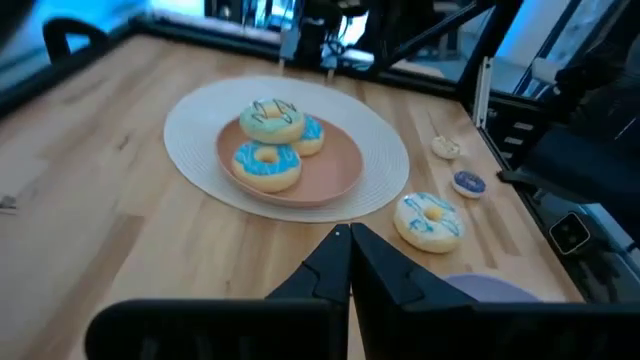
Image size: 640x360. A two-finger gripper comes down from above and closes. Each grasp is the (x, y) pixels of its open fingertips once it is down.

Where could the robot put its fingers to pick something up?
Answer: [[445, 176], [487, 199]]

